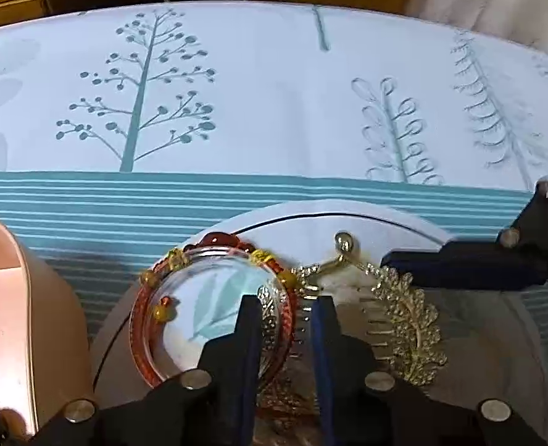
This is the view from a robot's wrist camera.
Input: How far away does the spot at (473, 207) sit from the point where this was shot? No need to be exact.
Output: 17 centimetres
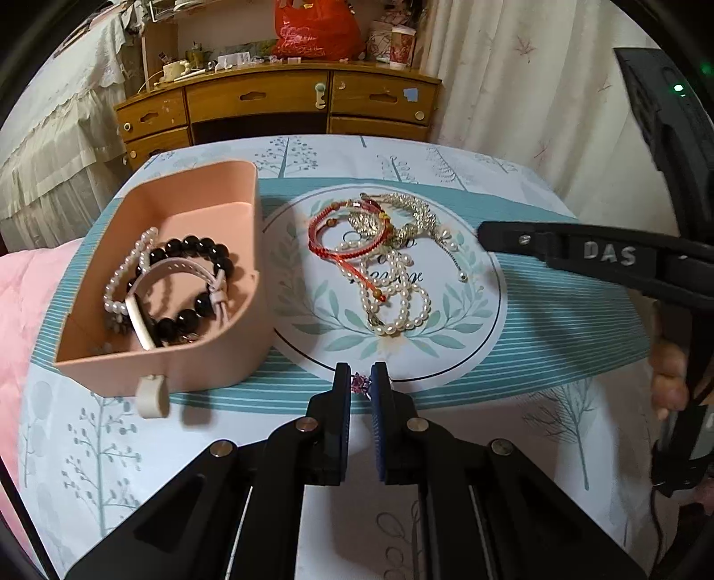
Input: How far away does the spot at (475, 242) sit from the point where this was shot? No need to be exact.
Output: 23 centimetres
